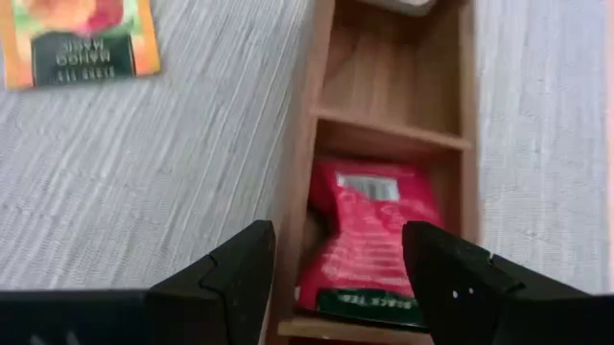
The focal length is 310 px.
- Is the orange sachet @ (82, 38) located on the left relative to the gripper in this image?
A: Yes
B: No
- A
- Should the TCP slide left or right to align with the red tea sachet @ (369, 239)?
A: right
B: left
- A
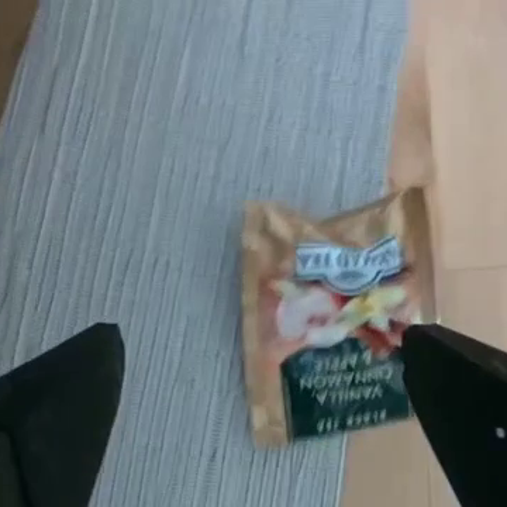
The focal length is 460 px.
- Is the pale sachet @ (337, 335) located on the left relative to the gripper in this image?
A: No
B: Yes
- A
